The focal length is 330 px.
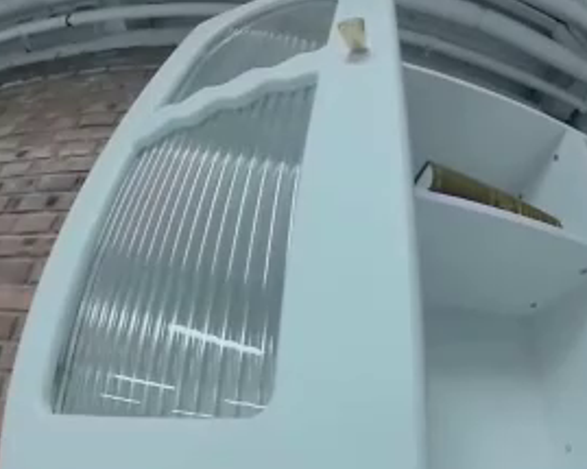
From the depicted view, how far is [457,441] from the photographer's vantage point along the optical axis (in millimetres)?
394

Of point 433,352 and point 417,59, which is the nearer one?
point 433,352

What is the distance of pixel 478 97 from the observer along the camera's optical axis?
55.5 cm

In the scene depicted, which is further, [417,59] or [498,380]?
[417,59]

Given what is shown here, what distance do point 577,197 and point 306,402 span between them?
2.105 ft

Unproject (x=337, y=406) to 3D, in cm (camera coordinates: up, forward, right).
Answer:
(-6.2, 10.9, 1.4)

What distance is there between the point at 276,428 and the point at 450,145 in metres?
0.663

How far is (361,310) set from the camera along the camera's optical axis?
0.419 feet

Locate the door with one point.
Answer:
[223,265]

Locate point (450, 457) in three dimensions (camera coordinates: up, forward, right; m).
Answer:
(-0.329, 0.379, 0.232)

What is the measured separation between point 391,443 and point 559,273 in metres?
0.486

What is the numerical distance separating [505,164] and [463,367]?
44.4 centimetres

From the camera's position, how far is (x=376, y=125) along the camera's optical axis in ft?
0.614

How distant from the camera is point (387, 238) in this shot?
0.143m

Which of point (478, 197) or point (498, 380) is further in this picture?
point (498, 380)

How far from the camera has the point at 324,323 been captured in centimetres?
12.9

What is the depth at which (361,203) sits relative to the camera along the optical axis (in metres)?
0.158

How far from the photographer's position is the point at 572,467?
30.1 cm
